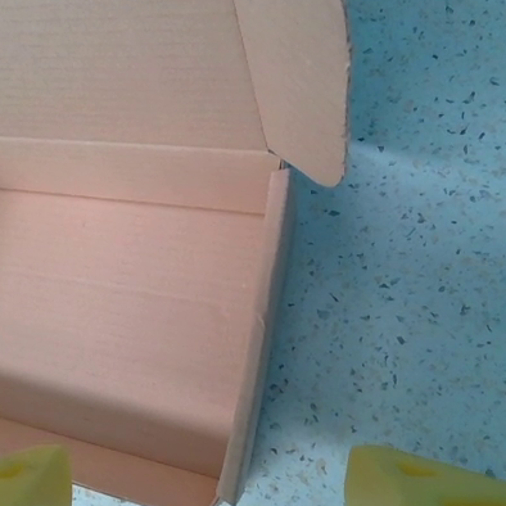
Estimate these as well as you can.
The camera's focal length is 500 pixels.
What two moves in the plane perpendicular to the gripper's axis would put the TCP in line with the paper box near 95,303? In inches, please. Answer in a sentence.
You'd move 1.7 in left and 1.0 in down.
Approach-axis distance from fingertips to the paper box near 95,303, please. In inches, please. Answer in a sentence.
That'd be 4.4 in.
